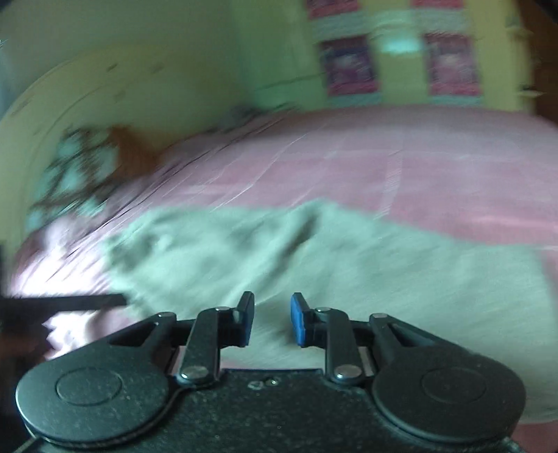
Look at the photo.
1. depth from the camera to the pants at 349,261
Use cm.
25.2 centimetres
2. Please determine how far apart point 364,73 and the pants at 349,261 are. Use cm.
187.5 centimetres
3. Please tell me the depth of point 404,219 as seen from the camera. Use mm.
312 millimetres
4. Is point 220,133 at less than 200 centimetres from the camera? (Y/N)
Y
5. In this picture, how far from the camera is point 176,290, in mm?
273 millimetres
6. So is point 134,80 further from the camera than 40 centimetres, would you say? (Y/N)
Y
